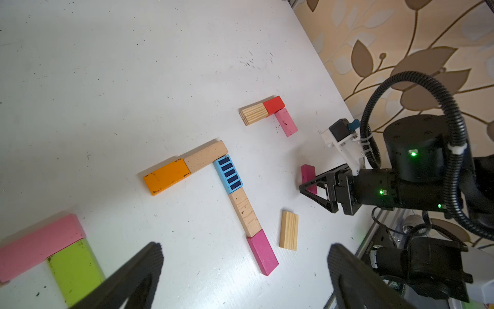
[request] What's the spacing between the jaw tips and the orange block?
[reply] 191 mm
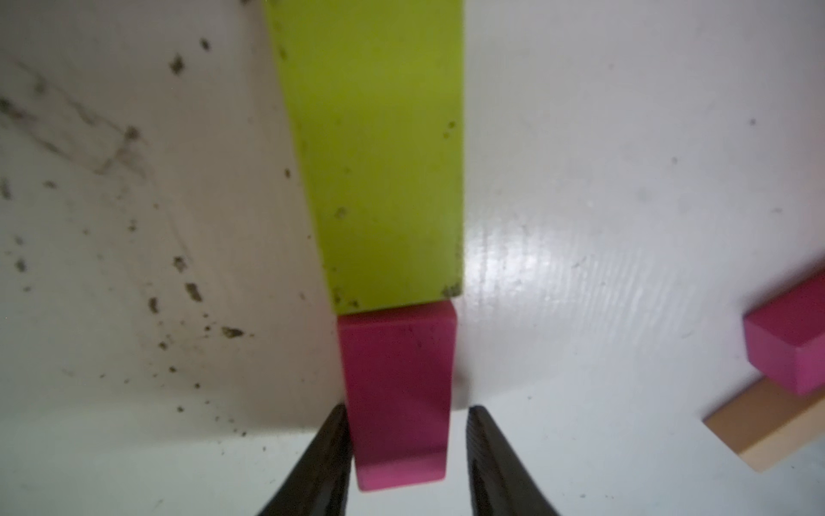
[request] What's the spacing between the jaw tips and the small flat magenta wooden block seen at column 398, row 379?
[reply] 32 mm
